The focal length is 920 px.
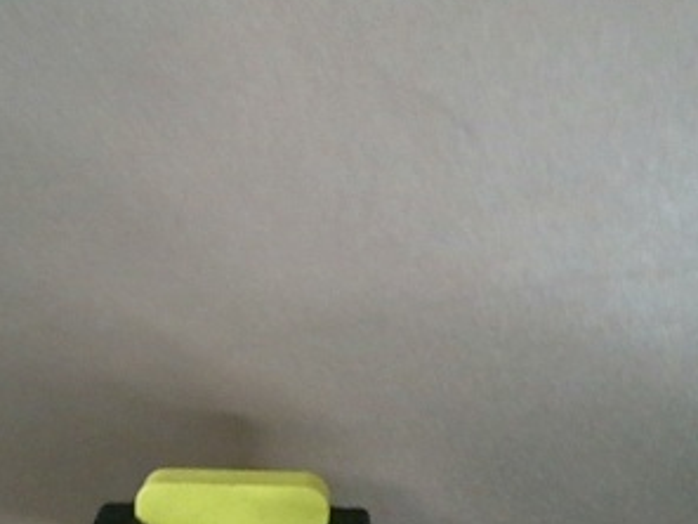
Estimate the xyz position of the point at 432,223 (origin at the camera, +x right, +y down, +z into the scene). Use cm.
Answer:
(1.6, -0.8, 17.9)

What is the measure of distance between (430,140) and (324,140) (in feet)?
0.07

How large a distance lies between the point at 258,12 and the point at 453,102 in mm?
41

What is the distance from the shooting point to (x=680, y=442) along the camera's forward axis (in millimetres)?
191

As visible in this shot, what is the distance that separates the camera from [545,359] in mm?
185

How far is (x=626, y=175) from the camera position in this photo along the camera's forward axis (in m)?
0.18

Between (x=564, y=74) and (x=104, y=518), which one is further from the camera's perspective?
(x=564, y=74)

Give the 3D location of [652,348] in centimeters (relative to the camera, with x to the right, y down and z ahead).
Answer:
(6.0, 1.7, 18.7)

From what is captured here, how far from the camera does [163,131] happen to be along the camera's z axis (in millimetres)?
171

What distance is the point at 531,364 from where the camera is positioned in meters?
0.18

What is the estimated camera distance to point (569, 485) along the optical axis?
190 millimetres

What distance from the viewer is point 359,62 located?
0.17 m

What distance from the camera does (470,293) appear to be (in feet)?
0.60

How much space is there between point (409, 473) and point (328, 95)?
7.7cm

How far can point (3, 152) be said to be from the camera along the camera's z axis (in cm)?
16.9

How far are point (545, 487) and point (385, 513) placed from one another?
0.108ft

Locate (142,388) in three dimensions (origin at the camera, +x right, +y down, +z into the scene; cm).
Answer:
(-4.1, 2.5, 17.9)

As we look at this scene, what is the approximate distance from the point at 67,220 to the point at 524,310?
0.298 feet

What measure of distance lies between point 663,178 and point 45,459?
0.438ft

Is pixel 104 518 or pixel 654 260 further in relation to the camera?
pixel 654 260
